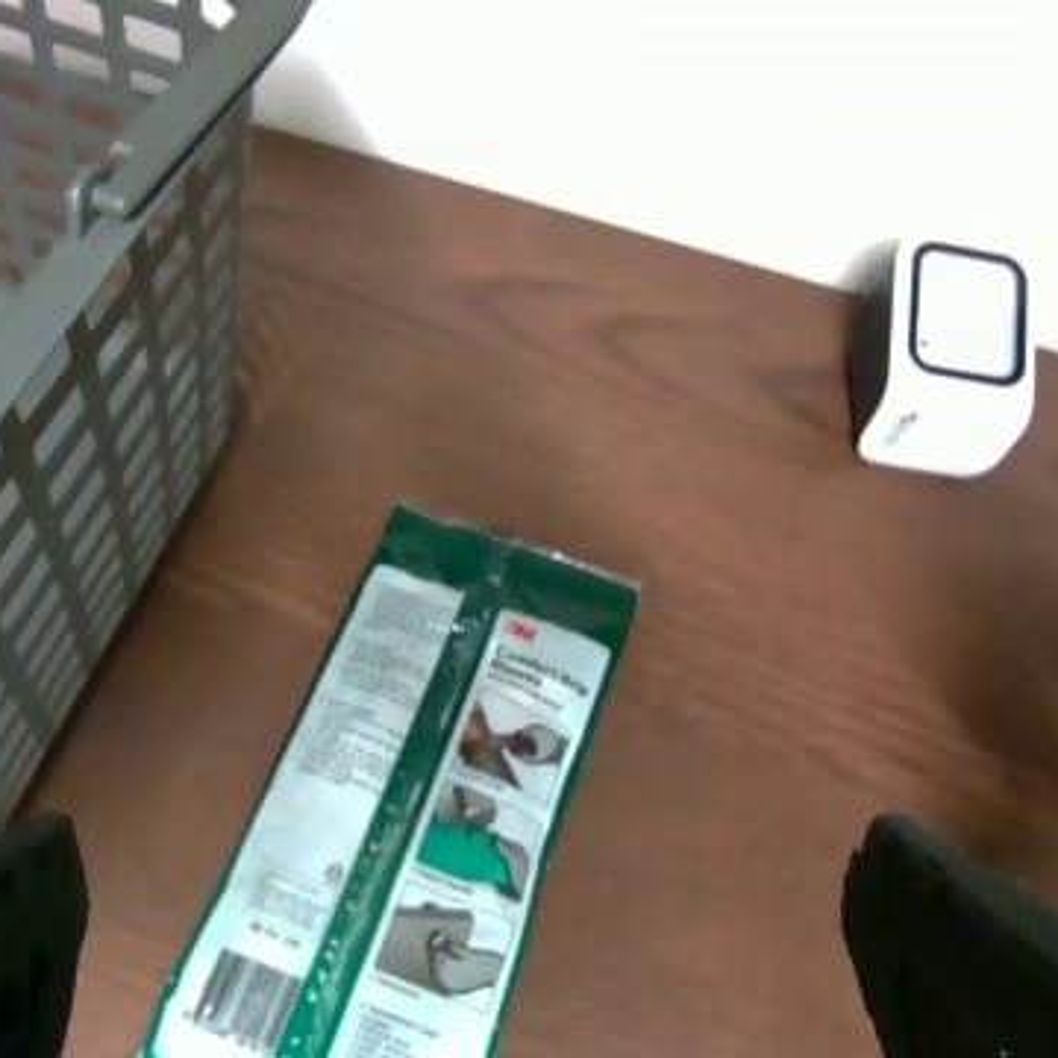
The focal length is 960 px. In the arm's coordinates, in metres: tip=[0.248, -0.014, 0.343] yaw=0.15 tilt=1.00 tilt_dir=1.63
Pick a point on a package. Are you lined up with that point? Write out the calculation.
Package: pixel (365, 930)
Where the gripper would land if lowered straight down: (325, 1041)
Offset right in the image ≈ 0.013 m
Offset up in the image ≈ 0.042 m
Image right, in the arm's axes = (cos(yaw), sin(yaw)) = (cos(0.15), sin(0.15)) = (0.989, 0.149)
Image up, in the arm's axes = (-sin(yaw), cos(yaw)) = (-0.149, 0.989)
Move = offset right × image right + offset up × image up = 0.013 × (0.989, 0.149) + 0.042 × (-0.149, 0.989) = (0.007, 0.043) m
New position = tip + move = (0.248, -0.014) + (0.007, 0.043) = (0.255, 0.029) m
Length of the move = √(0.007² + 0.043²) = 0.044 m
Lined up (within 0.02 m)? 0.044 ≥ 0.02, so no
